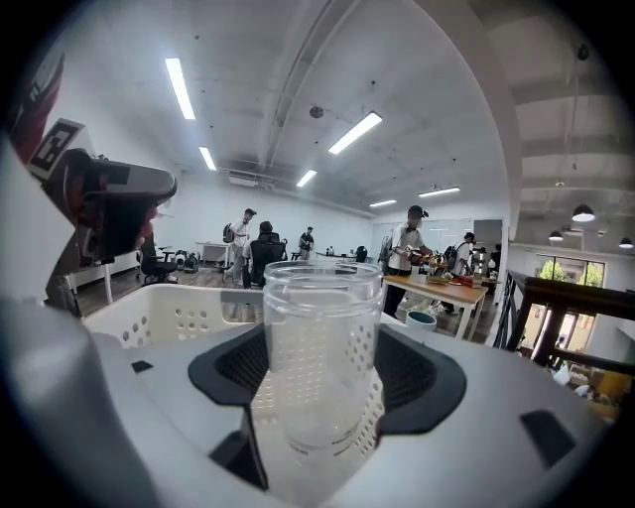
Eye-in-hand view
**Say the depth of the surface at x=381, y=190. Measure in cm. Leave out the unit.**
574.2

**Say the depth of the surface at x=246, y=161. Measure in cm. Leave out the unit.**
371.3

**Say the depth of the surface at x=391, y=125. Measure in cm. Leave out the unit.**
239.0

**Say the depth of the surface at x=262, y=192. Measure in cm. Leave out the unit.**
493.8

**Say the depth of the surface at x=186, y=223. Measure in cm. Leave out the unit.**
394.8

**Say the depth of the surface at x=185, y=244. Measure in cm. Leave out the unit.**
397.6

